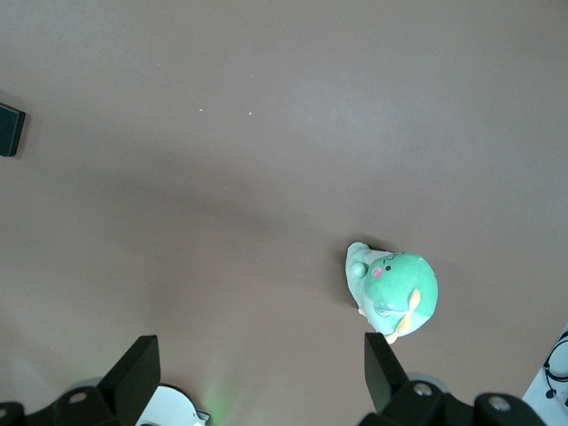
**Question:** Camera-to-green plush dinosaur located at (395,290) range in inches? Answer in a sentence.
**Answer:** It's 18 inches away.

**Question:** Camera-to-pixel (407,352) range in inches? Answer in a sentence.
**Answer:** It's 27 inches away.

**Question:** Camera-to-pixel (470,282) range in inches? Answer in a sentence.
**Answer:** It's 25 inches away.

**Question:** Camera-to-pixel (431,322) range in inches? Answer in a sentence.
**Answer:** It's 26 inches away.

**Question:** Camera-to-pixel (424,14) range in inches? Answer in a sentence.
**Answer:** It's 21 inches away.

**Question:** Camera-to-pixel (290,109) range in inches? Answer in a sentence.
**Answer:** It's 23 inches away.

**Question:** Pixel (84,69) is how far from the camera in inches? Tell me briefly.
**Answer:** 23 inches.

